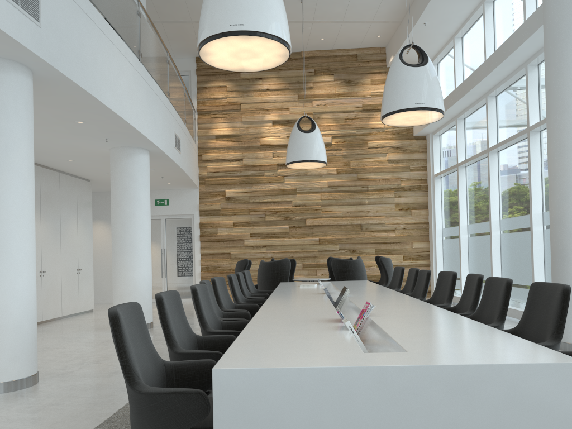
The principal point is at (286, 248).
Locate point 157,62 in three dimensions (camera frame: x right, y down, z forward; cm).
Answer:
(-226, -327, 870)

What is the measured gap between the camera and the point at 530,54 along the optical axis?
7841 mm

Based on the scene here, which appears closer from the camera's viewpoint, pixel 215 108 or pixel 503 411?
pixel 503 411

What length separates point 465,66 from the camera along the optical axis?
36.5ft

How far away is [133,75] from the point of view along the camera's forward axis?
7176mm

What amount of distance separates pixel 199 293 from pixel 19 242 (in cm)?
199

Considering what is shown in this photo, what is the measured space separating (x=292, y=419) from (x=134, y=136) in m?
6.57

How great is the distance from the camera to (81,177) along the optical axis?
11.3 metres

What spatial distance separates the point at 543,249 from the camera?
8.04 m

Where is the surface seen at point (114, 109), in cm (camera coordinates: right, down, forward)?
(-221, -180, 639)

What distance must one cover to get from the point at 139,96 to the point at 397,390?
263 inches

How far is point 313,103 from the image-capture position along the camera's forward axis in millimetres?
13318

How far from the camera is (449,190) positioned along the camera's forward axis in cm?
1223

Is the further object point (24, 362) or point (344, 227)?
point (344, 227)

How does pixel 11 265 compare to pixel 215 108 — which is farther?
pixel 215 108

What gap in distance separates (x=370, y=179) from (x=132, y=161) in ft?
22.5

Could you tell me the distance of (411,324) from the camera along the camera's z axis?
124 inches

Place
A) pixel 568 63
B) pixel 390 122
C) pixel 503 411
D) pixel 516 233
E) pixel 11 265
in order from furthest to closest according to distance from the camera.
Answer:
1. pixel 516 233
2. pixel 390 122
3. pixel 568 63
4. pixel 11 265
5. pixel 503 411

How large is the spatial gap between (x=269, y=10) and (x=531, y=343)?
11.3 ft

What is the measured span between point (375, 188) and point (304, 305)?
9.19 meters

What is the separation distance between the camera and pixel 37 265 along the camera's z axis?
9434 mm

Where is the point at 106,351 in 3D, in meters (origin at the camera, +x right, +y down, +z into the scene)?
(-2.37, 1.35, 6.52)

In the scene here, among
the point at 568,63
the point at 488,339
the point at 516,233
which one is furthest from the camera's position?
the point at 516,233
